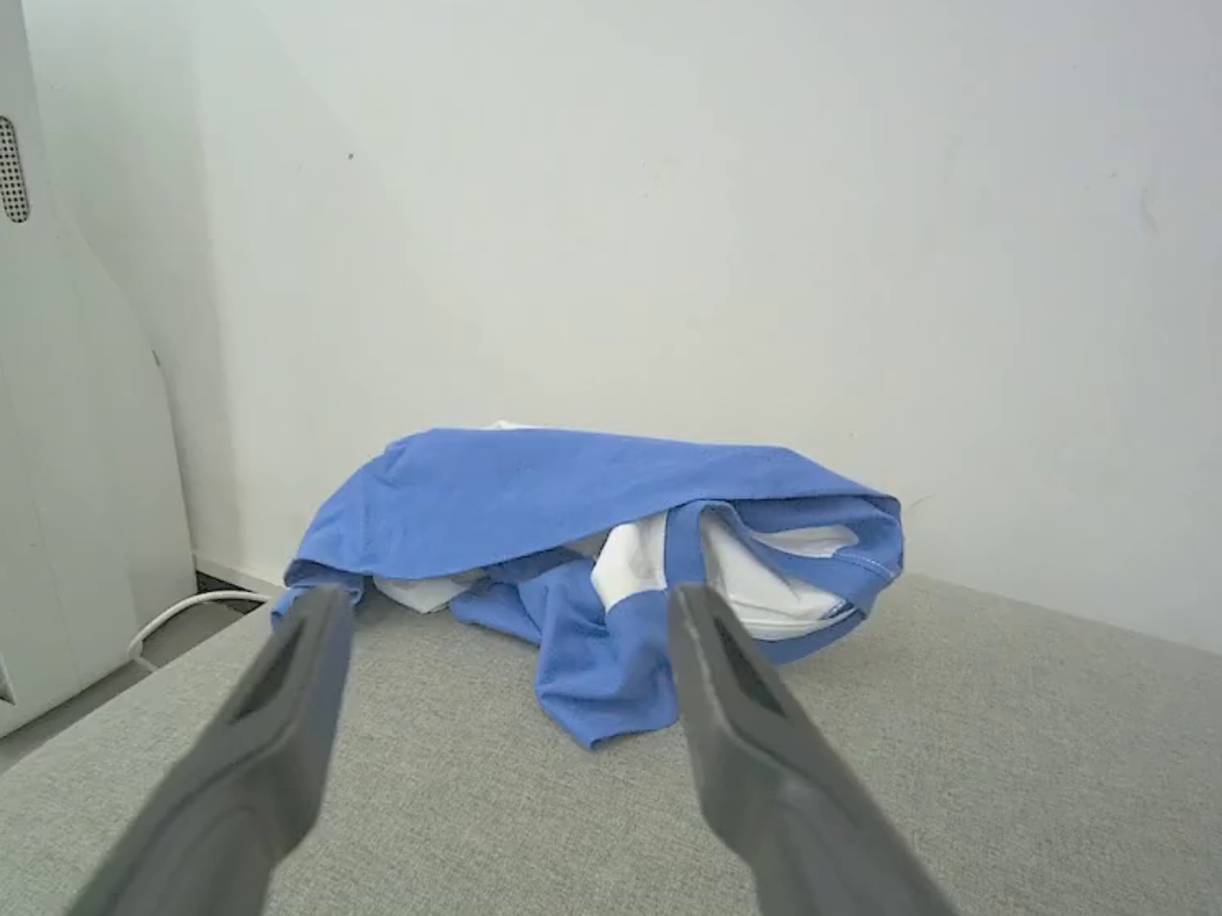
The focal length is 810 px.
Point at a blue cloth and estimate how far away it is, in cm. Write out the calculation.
Location: (473, 499)
Edge pixels: (576, 739), (601, 434)
Apparent size = √((601 - 576)² + (739 - 434)²) = 306 px
Real size ≈ 14.0 cm
Distance from the camera = focal length × real size / apparent size = 810 × 14.0 / 306 = 37.1 cm
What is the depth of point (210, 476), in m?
1.07
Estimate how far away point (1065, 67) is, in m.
0.50
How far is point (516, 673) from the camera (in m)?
0.37
